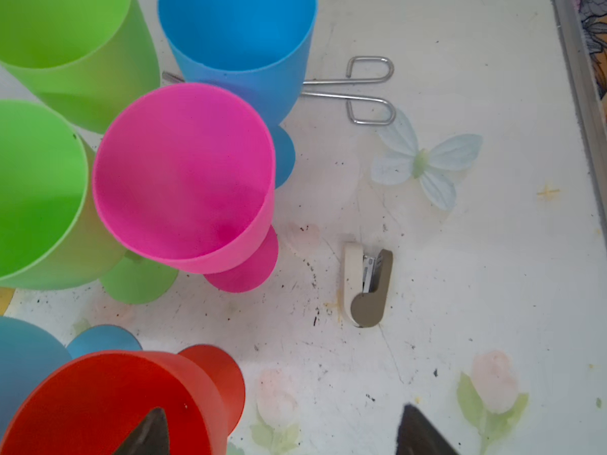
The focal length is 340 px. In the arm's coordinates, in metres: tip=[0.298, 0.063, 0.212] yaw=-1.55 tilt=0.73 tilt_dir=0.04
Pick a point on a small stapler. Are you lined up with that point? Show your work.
Small stapler: pixel (365, 269)
Where the gripper would land if lowered straight down: (282, 361)
Error right in the image ≈ 0.070 m
Error up in the image ≈ 0.071 m
Image right, in the arm's axes = (cos(yaw), sin(yaw)) = (cos(-1.55), sin(-1.55)) = (0.021, -1.000)
Image up, in the arm's axes = (-sin(yaw), cos(yaw)) = (1.000, 0.021)
Move = error right * image right + error up * image up = 0.070 * (0.021, -1.000) + 0.071 * (1.000, 0.021) = (0.072, -0.069) m
Target = tip + move = (0.298, 0.063) + (0.072, -0.069) = (0.370, -0.006) m
Distance to move = sqrt(0.072^2 + (-0.069)^2) = 0.100 m
Lined up (within 0.02 m)? 0.100 >= 0.02, so no
